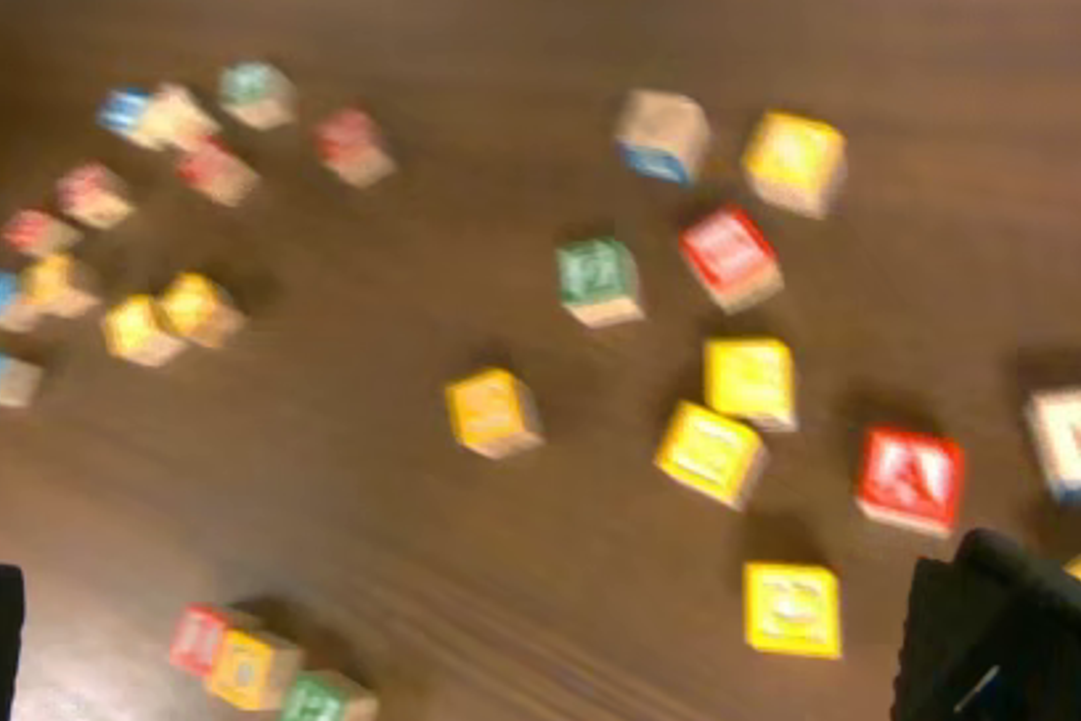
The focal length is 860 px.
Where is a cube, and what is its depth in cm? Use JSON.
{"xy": [790, 595], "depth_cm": 32.2}
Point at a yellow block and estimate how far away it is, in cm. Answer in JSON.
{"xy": [716, 449], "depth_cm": 35.4}
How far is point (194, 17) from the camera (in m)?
0.680
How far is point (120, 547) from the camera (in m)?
0.515
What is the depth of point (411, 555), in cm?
43.1
